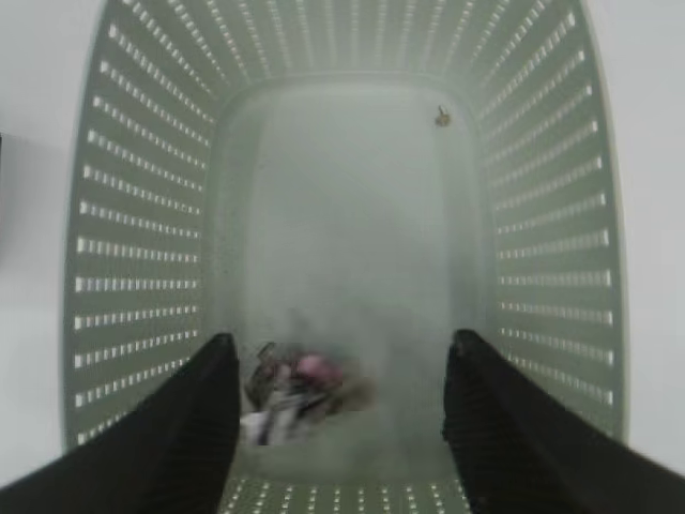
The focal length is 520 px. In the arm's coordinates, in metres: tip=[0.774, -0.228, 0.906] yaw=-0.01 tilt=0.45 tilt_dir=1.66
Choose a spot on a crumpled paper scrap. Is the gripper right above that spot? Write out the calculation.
Crumpled paper scrap: at (301, 391)
Spot straight below the gripper: (347, 296)
Gap right in the image ≈ -0.020 m
Gap up in the image ≈ -0.036 m
Image right, in the arm's axes = (cos(yaw), sin(yaw)) = (cos(-0.01), sin(-0.01)) = (1.000, -0.010)
Image up, in the arm's axes = (-sin(yaw), cos(yaw)) = (0.010, 1.000)
Move = gap right · image right + gap up · image up = -0.020 · (1.000, -0.010) + (-0.036) · (0.010, 1.000) = (-0.020, -0.036) m
New position = tip + move = (0.774, -0.228) + (-0.020, -0.036) = (0.754, -0.264) m
Distance to move = √((-0.020)² + (-0.036)²) = 0.041 m
Lined up (within 0.02 m)? 0.041 ≥ 0.02, so no
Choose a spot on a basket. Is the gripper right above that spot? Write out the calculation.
Basket: at (140, 214)
Spot straight below the gripper: (347, 296)
Gap right in the image ≈ -0.074 m
Gap up in the image ≈ 0.035 m
Image right, in the arm's axes = (cos(yaw), sin(yaw)) = (cos(-0.01), sin(-0.01)) = (1.000, -0.010)
Image up, in the arm's axes = (-sin(yaw), cos(yaw)) = (0.010, 1.000)
Move = gap right · image right + gap up · image up = -0.074 · (1.000, -0.010) + 0.035 · (0.010, 1.000) = (-0.074, 0.036) m
New position = tip + move = (0.774, -0.228) + (-0.074, 0.036) = (0.700, -0.192) m
Distance to move = √((-0.074)² + 0.036²) = 0.082 m
Lined up (within 0.02 m)? 0.082 ≥ 0.02, so no
